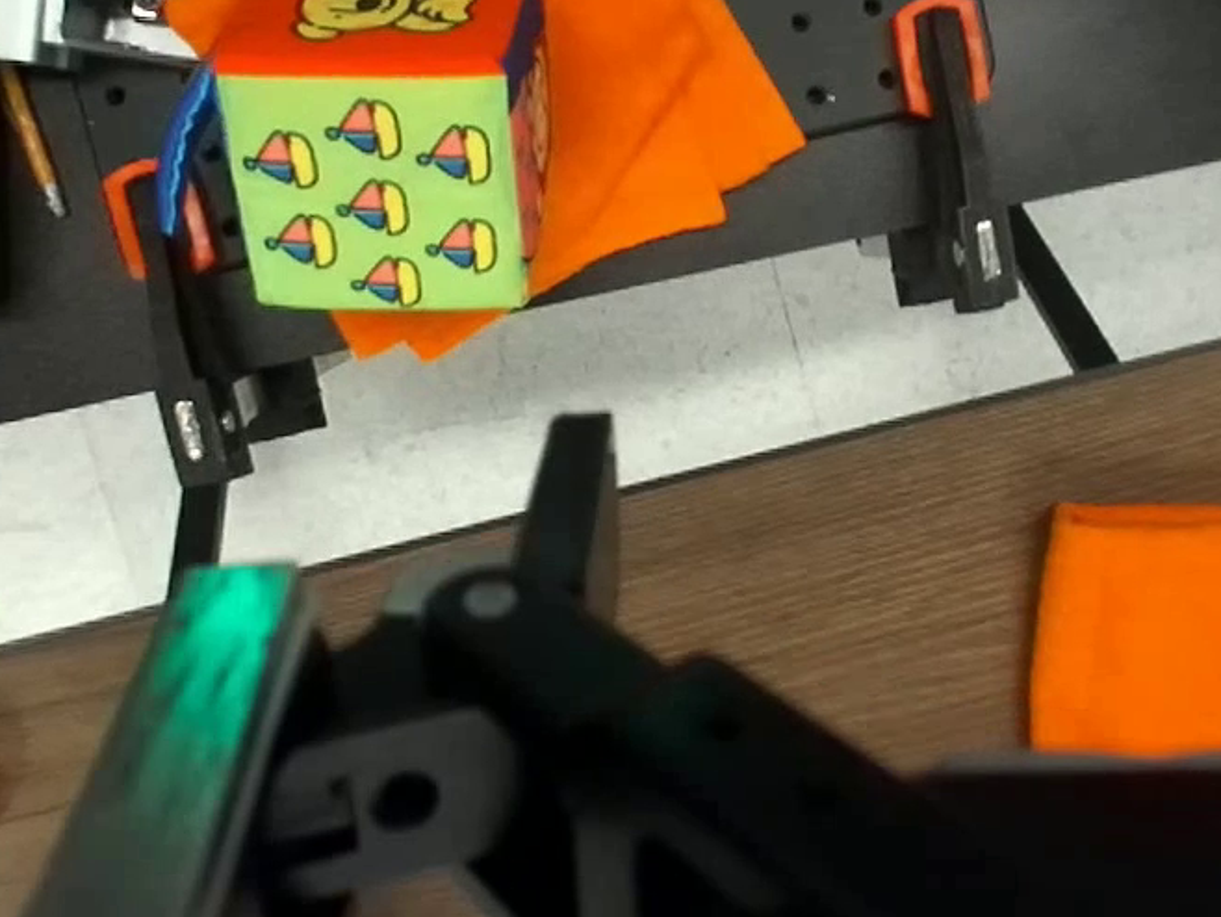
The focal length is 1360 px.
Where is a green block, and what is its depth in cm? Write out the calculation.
Position in the image: (372, 173)
Edges: (236, 193), (516, 193)
Size in pixels = 516 - 236 = 280 px
True size ≈ 7.8 cm
Distance from the camera = focal length × true size / size in pixels = 1360 × 7.8 / 280 = 37.9 cm
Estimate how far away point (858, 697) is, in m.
0.51
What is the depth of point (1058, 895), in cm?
7.4
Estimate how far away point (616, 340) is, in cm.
123.9
